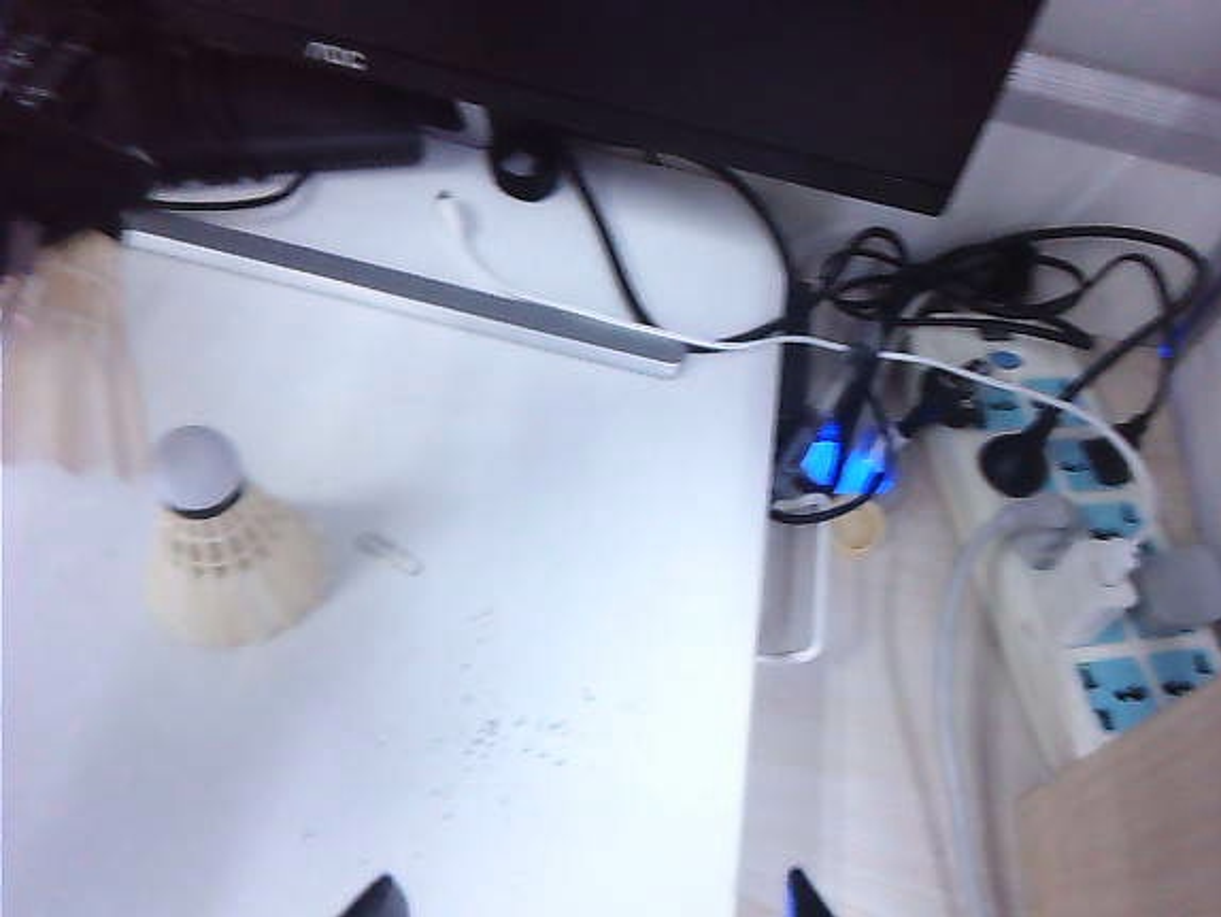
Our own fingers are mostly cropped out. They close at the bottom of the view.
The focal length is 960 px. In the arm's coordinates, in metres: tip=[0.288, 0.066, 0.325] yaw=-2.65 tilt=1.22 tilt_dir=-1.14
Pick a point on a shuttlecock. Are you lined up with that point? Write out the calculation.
Shuttlecock: at (239, 569)
Going straight down, the gripper lands: below the image
Offset right in the image ≈ -0.119 m
Offset up in the image ≈ 0.157 m
Image right, in the arm's axes = (cos(yaw), sin(yaw)) = (cos(-2.65), sin(-2.65)) = (-0.882, -0.472)
Image up, in the arm's axes = (-sin(yaw), cos(yaw)) = (0.472, -0.882)
Move = offset right * image right + offset up * image up = -0.119 * (-0.882, -0.472) + 0.157 * (0.472, -0.882) = (0.179, -0.082) m
New position = tip + move = (0.288, 0.066) + (0.179, -0.082) = (0.467, -0.016) m
Length of the move = sqrt(0.179^2 + (-0.082)^2) = 0.197 m
Lined up (within 0.02 m)? 0.197 >= 0.02, so no
